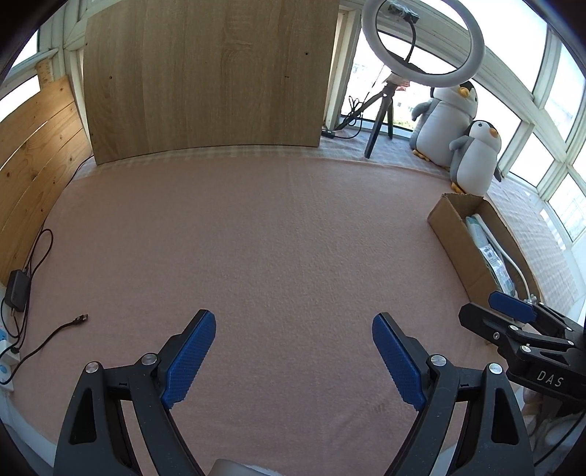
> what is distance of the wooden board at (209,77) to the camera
From the viewpoint of this photo, the wooden board at (209,77) is 31.5 cm away.
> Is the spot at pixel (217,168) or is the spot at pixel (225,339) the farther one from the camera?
Comparing the spot at pixel (217,168) with the spot at pixel (225,339), the object at greater depth is the spot at pixel (217,168).
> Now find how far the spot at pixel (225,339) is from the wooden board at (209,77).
The Euclidean distance from the wooden board at (209,77) to the spot at pixel (225,339) measures 44.3 cm.
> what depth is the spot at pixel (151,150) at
The spot at pixel (151,150) is at a depth of 39.1 cm.
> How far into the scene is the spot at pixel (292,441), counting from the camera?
From the look of it, the spot at pixel (292,441) is 15.8 cm from the camera.
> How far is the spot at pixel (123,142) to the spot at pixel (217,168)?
The distance from the spot at pixel (123,142) to the spot at pixel (217,168) is 26.4 cm.
